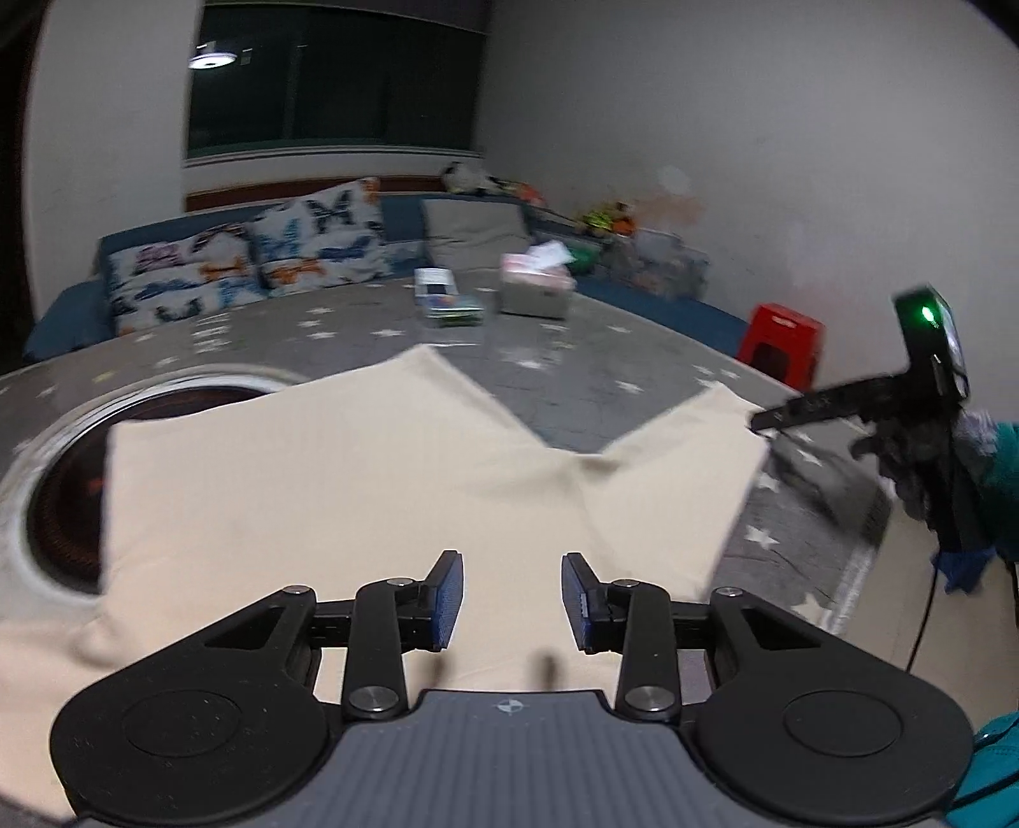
farther item, the tissue box at x=532, y=292 vs the cream garment at x=337, y=484 - The tissue box
the tissue box at x=532, y=292 overall length - 0.090 meters
